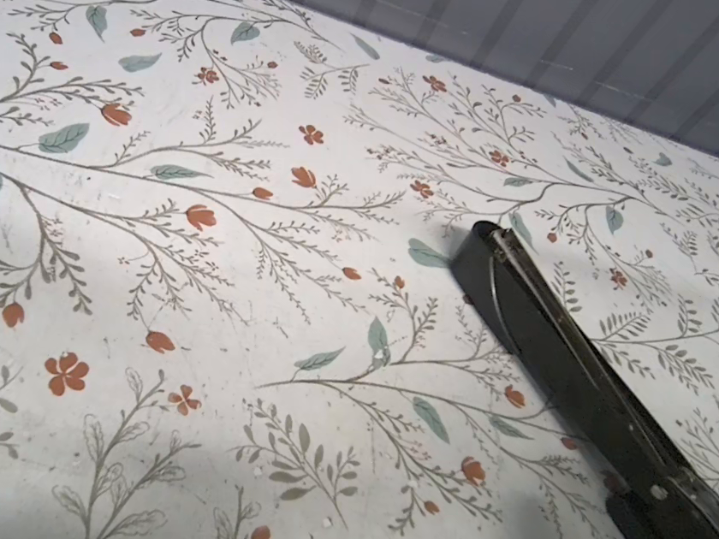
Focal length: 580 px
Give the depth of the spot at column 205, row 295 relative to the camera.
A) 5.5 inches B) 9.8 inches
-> B
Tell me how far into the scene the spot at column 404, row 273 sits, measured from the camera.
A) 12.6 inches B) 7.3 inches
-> A
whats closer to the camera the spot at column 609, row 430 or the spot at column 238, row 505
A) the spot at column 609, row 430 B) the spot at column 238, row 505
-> B
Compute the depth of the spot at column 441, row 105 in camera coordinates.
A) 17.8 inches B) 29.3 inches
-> A
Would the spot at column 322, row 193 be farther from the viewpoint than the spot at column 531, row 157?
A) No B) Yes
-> A
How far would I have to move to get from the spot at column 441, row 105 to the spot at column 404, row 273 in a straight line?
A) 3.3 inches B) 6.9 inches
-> B
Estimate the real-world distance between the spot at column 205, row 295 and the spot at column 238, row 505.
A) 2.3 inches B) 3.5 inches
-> B
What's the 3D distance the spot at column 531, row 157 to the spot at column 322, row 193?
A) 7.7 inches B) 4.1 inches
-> A
